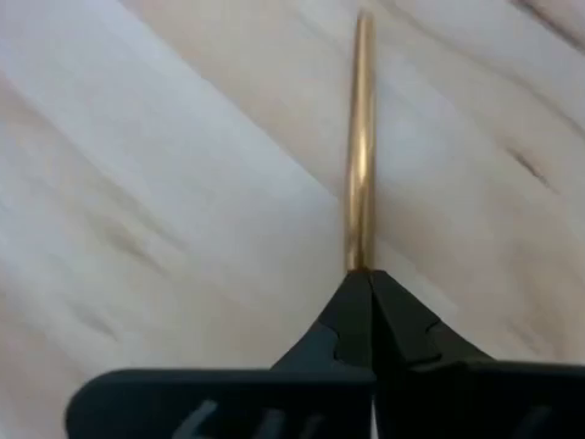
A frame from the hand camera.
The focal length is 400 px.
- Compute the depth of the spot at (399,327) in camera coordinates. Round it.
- The spot at (399,327) sits 7 cm from the camera.
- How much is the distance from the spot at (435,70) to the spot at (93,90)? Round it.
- The distance of the spot at (435,70) from the spot at (93,90) is about 11 cm.
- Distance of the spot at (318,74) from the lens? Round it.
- The spot at (318,74) appears at a camera distance of 12 cm.
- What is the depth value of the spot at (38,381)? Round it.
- As far as I can tell, the spot at (38,381) is 13 cm from the camera.
